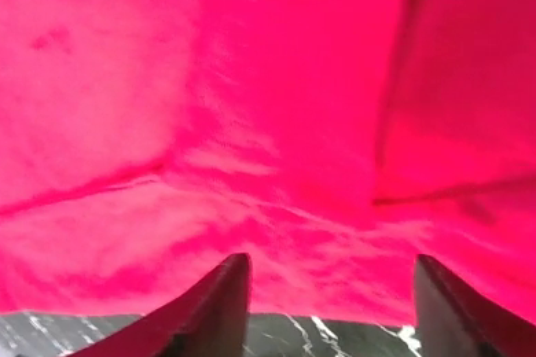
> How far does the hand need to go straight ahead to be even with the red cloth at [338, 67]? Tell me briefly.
1.6 inches more.
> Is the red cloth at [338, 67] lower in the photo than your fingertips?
No.
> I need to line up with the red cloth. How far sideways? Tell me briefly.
Looks like 0.1 inches to the right.
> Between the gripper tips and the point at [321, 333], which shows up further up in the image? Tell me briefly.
The gripper tips are further up in the image.
